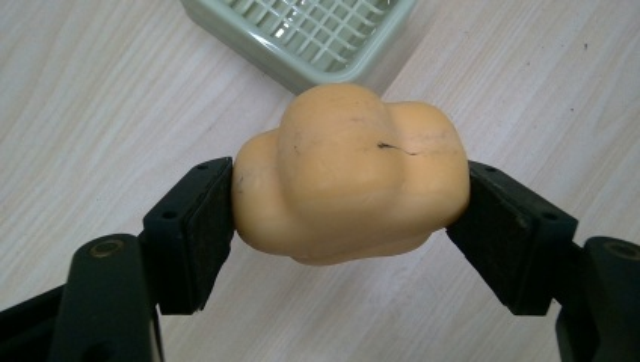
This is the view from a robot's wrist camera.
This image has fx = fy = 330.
(1) How far away does the spot at pixel (544, 104) sit from the point where this was shot? Use a full sentence.
Solution: The camera sees the spot at pixel (544, 104) at a depth of 19.7 cm.
(2) How far away does the spot at pixel (104, 79) sit from the point where this was shot? Use a full sentence.
Solution: The camera sees the spot at pixel (104, 79) at a depth of 19.3 cm.
(3) How far away does the spot at pixel (427, 303) sit from the point where this was shot? Use a full sentence.
Solution: The camera sees the spot at pixel (427, 303) at a depth of 18.7 cm.
(4) How far away does the spot at pixel (341, 70) sit from the point where this was shot? Use a full sentence.
Solution: The camera sees the spot at pixel (341, 70) at a depth of 18.0 cm.
(5) How far away does the spot at pixel (619, 317) sit from the point where this was shot? Use a full sentence.
Solution: The camera sees the spot at pixel (619, 317) at a depth of 5.0 cm.
(6) How far away does the spot at pixel (356, 290) sit from the point where this was shot? Use a full sentence.
Solution: The camera sees the spot at pixel (356, 290) at a depth of 18.7 cm.
(7) Does the gap between the lens and the spot at pixel (142, 211) exceed 10 cm? (yes/no)
Solution: yes
